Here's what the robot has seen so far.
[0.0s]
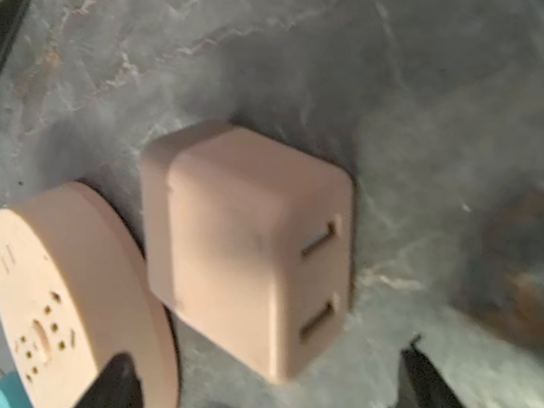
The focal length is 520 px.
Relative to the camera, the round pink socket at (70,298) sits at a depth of 7 inches.
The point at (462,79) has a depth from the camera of 4 inches.
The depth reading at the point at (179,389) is 8 inches.
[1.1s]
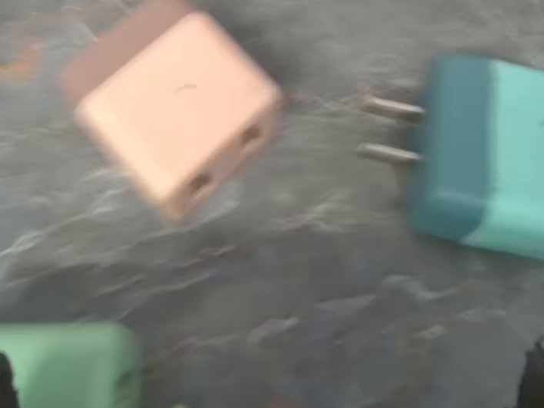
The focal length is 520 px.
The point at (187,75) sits 5 inches from the camera.
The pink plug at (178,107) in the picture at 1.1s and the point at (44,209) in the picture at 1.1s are 2 inches apart.
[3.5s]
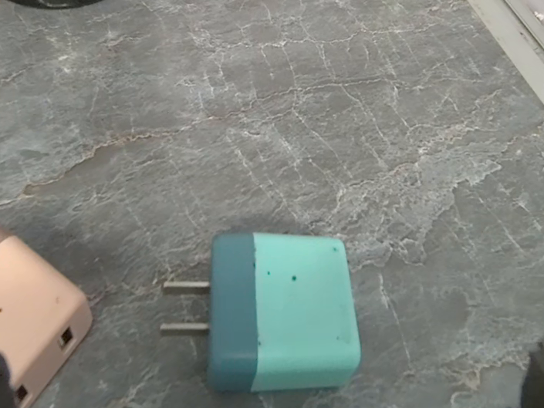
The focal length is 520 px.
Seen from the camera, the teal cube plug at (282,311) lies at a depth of 7 inches.
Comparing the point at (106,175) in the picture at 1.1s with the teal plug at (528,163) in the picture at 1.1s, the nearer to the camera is the teal plug at (528,163) in the picture at 1.1s.
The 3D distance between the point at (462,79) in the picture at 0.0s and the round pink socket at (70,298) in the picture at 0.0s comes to 5 inches.
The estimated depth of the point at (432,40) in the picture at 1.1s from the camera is 7 inches.
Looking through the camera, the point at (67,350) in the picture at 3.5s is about 7 inches away.
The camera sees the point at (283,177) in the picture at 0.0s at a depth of 4 inches.
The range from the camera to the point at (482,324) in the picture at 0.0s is 4 inches.
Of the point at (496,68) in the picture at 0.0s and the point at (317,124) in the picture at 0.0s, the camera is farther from the point at (317,124) in the picture at 0.0s.
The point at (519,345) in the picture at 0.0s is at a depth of 4 inches.
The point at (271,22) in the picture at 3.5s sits 11 inches from the camera.
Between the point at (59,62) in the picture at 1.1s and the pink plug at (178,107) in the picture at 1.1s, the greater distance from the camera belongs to the point at (59,62) in the picture at 1.1s.
